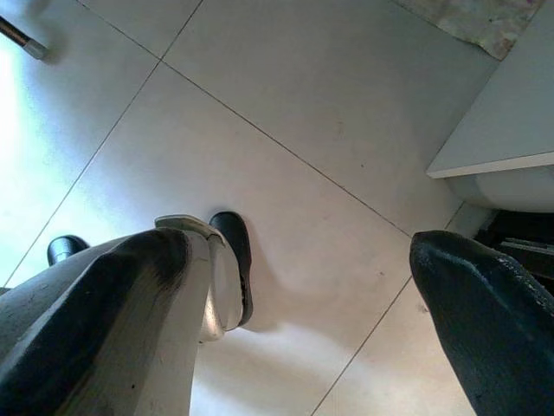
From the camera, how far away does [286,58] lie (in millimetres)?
591

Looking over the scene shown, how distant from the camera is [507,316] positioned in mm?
63

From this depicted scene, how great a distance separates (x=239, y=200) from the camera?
0.605 meters

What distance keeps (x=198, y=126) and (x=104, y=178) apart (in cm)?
18.6

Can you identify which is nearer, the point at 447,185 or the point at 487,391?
the point at 487,391

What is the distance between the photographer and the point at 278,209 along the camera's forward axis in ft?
1.987

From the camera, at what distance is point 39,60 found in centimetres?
59.0

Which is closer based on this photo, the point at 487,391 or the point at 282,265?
the point at 487,391

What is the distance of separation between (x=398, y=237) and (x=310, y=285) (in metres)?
0.175

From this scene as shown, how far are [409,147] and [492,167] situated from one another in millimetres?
177

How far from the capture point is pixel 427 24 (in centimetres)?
57.9

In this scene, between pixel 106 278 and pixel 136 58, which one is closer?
pixel 106 278

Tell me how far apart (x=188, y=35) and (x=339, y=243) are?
0.437m

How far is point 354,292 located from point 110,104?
532 millimetres

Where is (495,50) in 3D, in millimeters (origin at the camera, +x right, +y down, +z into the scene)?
(360, -252, 576)

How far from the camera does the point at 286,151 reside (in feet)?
1.969

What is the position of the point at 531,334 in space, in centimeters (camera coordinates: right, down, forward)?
(4.3, 2.2, 5.9)

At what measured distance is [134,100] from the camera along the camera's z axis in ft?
1.955

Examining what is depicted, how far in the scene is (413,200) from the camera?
0.605 metres

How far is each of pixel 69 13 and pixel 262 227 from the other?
1.585 feet

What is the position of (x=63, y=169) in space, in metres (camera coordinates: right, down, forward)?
(-0.370, -0.059, 0.603)
